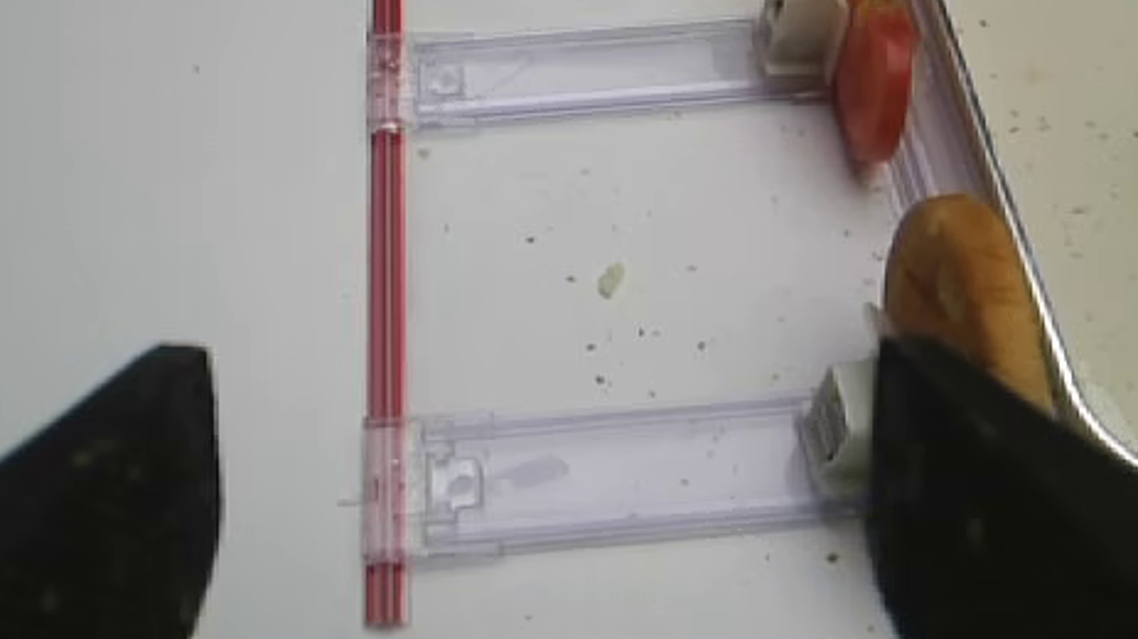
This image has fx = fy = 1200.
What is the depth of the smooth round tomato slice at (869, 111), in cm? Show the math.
True span ≈ 4.7 cm
Endpoints: (864, 166), (880, 12)
Apparent span = √((880 - 864)² + (166 - 12)²) = 155 px
Distance = focal length · true span / apparent span = 1200 · 4.7 / 155 = 36.4 cm
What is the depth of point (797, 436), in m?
0.338
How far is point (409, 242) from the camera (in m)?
0.377
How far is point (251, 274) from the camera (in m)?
0.372
